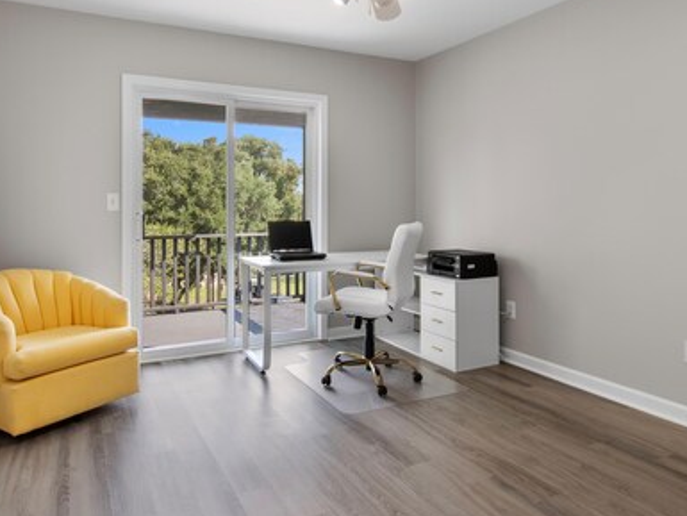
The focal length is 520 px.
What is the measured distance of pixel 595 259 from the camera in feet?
11.0

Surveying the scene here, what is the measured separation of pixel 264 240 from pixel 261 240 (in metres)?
0.03

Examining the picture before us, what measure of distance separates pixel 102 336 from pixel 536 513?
2286 mm

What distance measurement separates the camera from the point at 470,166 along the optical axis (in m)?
4.31

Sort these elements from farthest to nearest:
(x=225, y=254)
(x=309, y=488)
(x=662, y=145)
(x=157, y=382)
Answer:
1. (x=225, y=254)
2. (x=157, y=382)
3. (x=662, y=145)
4. (x=309, y=488)

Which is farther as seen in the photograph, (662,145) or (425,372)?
(425,372)

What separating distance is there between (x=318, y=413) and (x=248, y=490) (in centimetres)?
83

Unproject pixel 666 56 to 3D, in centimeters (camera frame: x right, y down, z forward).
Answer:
(180, -113, 287)

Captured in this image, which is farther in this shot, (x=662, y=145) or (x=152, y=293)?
(x=152, y=293)

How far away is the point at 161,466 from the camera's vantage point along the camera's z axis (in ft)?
7.94

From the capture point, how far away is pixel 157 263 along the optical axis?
422cm

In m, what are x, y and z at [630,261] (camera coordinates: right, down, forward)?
(1.70, 0.01, 3.15)

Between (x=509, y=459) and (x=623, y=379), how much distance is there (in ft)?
3.89

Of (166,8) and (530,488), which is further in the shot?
(166,8)

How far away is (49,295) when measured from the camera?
3241 millimetres

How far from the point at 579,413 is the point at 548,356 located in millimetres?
668

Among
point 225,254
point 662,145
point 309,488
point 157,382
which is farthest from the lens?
point 225,254

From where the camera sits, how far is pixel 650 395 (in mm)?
3096

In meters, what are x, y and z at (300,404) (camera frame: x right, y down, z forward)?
(-0.26, 0.86, 3.16)

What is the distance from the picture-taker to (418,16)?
3.64 meters

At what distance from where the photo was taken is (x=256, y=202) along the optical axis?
4.35 meters

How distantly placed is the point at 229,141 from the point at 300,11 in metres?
1.18

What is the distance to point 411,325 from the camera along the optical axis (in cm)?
489
